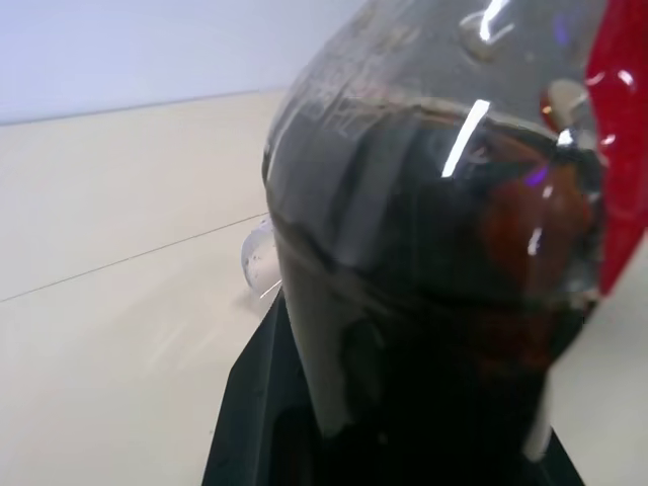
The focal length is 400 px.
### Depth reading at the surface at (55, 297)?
approx. 22.5 cm

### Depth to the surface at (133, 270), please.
approx. 24.9 cm

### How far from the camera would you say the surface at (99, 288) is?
approx. 23.4 cm

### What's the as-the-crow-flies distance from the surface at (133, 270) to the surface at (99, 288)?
approx. 2.2 cm

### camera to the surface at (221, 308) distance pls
approx. 22.2 cm

